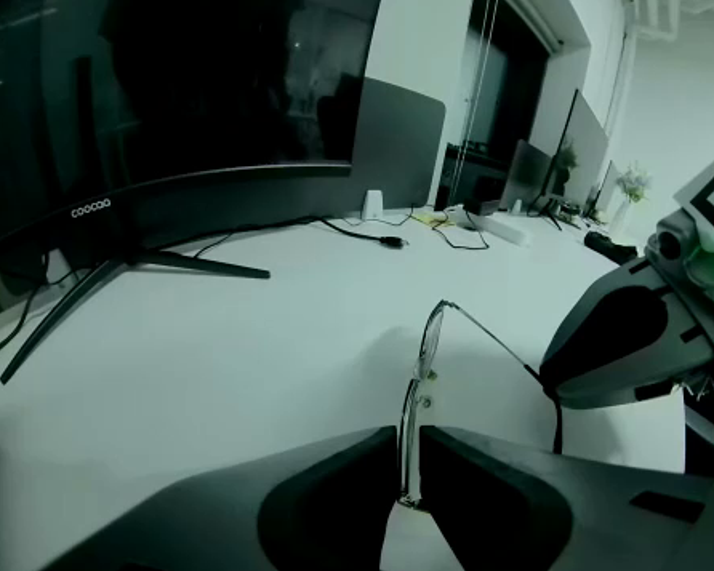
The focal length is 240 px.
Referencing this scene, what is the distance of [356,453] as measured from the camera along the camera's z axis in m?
0.072

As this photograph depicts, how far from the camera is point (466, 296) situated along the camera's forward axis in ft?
0.917

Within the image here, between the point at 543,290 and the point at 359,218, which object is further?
the point at 359,218

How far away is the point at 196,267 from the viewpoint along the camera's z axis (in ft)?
0.923

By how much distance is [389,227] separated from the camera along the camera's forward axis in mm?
468

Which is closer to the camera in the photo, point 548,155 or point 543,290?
point 543,290

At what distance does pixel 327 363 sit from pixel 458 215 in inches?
21.79

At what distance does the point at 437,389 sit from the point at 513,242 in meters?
0.465

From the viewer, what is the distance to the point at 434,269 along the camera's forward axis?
33.5 cm

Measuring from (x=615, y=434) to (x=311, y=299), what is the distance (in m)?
0.325

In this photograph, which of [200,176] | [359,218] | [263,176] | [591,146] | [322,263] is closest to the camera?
[200,176]

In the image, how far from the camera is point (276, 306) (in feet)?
0.813

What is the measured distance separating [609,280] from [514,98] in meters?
1.673

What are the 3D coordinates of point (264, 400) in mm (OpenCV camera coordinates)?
(-68, 79, 160)

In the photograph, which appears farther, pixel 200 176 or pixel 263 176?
pixel 263 176

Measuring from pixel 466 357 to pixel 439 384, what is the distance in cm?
4.4

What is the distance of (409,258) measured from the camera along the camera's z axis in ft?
1.178

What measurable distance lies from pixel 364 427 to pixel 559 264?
0.526 metres

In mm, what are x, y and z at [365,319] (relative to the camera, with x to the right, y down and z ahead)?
(8, 33, 237)

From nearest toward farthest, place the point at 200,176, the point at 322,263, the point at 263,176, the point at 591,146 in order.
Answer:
the point at 200,176 → the point at 263,176 → the point at 322,263 → the point at 591,146

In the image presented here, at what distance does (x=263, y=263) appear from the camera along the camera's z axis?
32.1 centimetres

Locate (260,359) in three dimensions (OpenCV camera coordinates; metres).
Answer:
(-0.080, 0.058, 0.190)

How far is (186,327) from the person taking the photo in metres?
0.216
